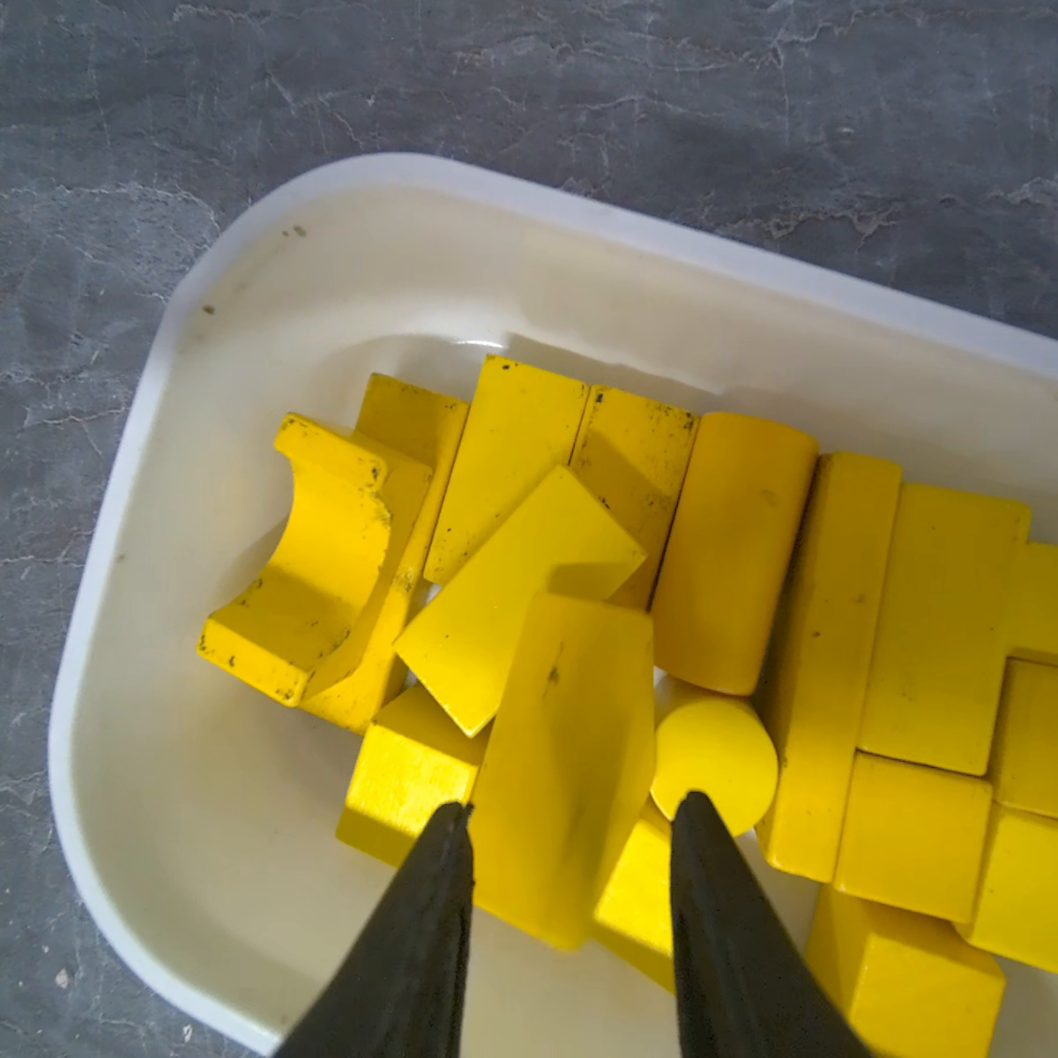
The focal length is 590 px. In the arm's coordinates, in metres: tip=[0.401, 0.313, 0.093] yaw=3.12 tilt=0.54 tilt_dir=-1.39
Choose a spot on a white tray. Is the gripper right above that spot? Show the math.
White tray: at (374, 257)
Spot straight below the gripper: (576, 815)
Gap right in the image ≈ -0.049 m
Gap up in the image ≈ 0.109 m
Image right, in the arm's axes = (cos(yaw), sin(yaw)) = (cos(3.12), sin(3.12)) = (-1.000, 0.022)
Image up, in the arm's axes = (-sin(yaw), cos(yaw)) = (-0.022, -1.000)
Move = gap right × image right + gap up × image up = -0.049 × (-1.000, 0.022) + 0.109 × (-0.022, -1.000) = (0.047, -0.110) m
Target = tip + move = (0.401, 0.313) + (0.047, -0.110) = (0.448, 0.203) m
Distance to move = √(0.047² + (-0.110)²) = 0.120 m
Lined up (within 0.02 m)? 0.120 ≥ 0.02, so no
